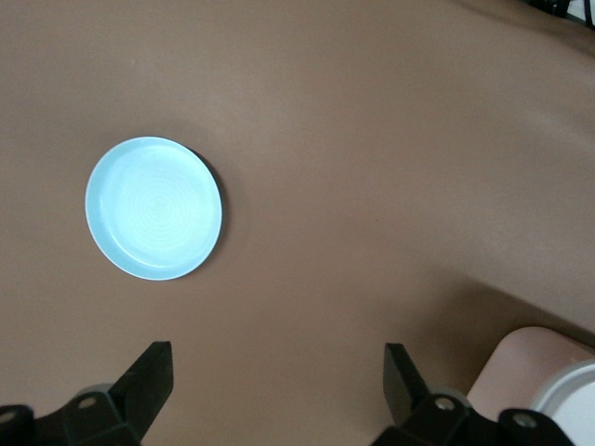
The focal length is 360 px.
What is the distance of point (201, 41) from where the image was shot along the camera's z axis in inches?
17.47

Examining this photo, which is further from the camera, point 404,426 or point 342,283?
point 342,283

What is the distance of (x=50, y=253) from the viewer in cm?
50.8

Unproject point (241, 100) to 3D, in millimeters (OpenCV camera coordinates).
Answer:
(-74, -158, 449)

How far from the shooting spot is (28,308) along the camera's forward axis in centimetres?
52.5

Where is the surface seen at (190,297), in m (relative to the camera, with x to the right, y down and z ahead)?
(-0.152, 0.097, 0.494)

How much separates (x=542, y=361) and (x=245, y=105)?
428 millimetres

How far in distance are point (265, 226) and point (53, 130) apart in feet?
1.037

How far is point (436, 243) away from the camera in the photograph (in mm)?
447

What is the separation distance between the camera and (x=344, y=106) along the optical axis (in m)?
0.436

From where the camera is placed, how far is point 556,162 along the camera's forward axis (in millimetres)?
418

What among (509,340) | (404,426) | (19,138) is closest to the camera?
(404,426)

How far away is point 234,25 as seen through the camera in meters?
0.437

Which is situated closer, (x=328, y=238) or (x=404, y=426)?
(x=404, y=426)

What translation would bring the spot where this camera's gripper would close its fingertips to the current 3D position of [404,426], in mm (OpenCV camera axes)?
(37, -12, -74)

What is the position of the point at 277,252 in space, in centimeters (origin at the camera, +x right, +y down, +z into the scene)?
(-3.0, 3.3, 47.1)

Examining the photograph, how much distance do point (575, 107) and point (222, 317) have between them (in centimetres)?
50.1

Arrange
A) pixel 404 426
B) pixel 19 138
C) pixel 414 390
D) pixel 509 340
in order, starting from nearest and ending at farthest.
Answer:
pixel 404 426
pixel 414 390
pixel 509 340
pixel 19 138

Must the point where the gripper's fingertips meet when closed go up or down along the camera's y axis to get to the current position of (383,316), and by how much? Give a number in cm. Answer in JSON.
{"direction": "down", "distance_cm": 5.4}

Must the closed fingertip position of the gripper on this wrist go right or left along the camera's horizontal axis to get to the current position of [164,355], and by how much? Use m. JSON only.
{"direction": "left", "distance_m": 0.044}

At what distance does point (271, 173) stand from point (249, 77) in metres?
0.120

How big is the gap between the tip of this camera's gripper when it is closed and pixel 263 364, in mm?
357

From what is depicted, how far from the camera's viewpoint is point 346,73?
1.413 feet

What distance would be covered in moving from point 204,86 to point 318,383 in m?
0.418

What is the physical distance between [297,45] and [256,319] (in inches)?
13.91

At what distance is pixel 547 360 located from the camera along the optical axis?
0.345 meters
